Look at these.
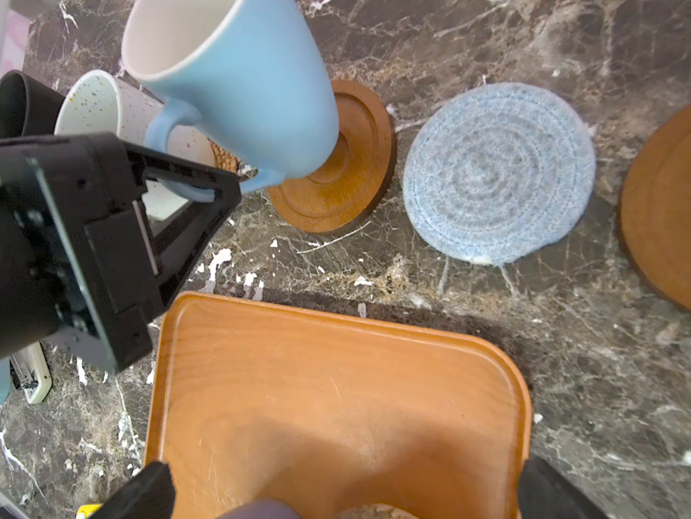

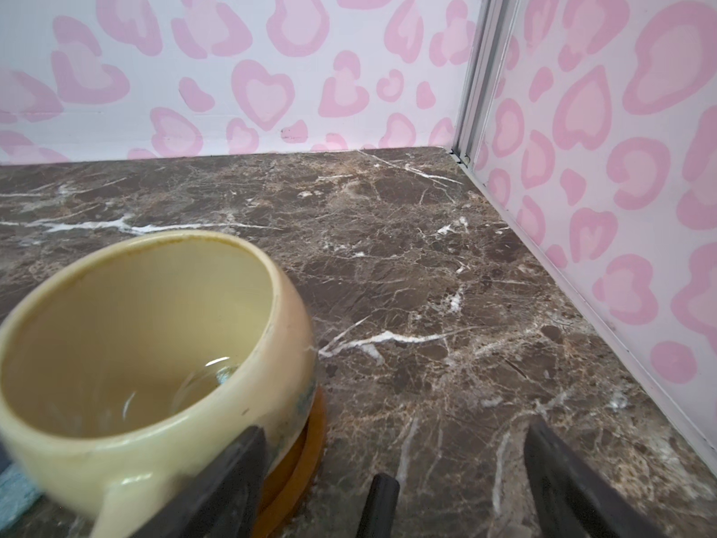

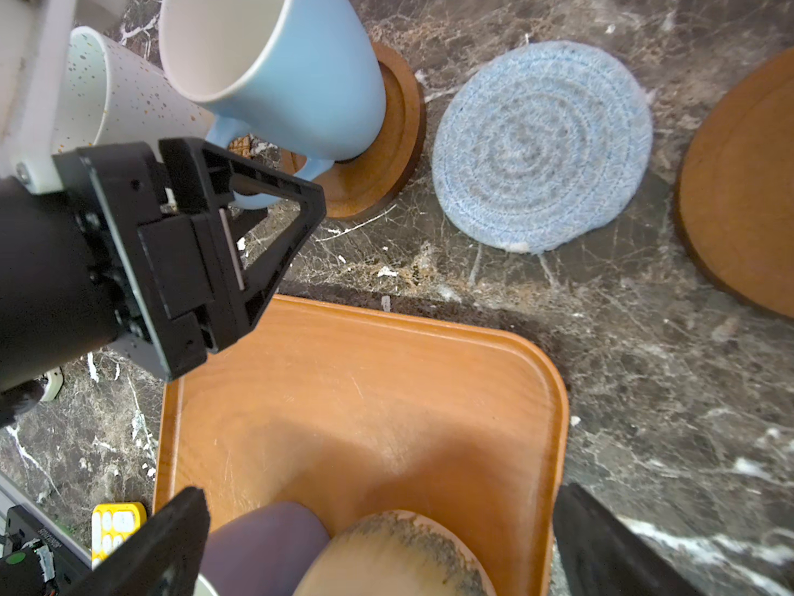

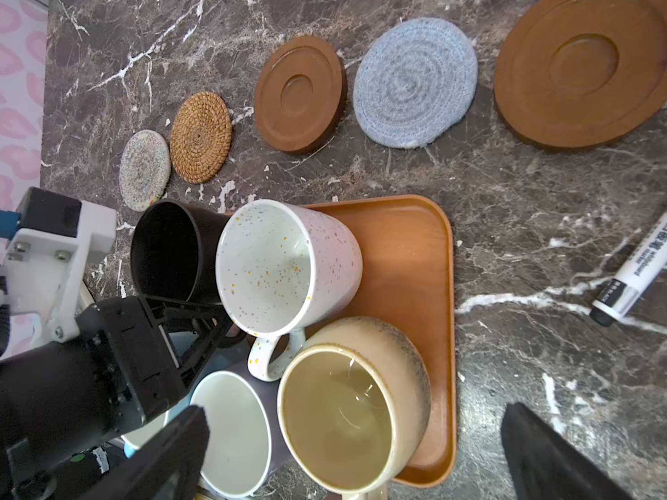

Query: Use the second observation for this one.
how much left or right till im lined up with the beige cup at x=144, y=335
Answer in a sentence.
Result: I need to move sideways to line up with the beige cup at x=144, y=335, and the move is 4.7 in left.
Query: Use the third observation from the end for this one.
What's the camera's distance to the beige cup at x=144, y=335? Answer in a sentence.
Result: Measured from the camera, the beige cup at x=144, y=335 is 5.6 in away.
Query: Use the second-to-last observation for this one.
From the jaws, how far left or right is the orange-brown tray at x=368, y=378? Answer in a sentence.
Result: Seen from the wrist camera, the orange-brown tray at x=368, y=378 is offset from the fingertips by 0.3 in left.
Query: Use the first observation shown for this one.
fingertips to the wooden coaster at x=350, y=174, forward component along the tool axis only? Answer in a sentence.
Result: Projected onto the approach axis, the distance from the fingertips to the wooden coaster at x=350, y=174 comes to 8.1 in.
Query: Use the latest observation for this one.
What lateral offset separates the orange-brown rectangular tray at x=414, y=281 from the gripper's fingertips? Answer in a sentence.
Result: Lining my fingers up with the orange-brown rectangular tray at x=414, y=281 takes a sideways move of 2.1 in right.
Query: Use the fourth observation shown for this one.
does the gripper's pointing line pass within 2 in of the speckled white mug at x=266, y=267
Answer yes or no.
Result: No
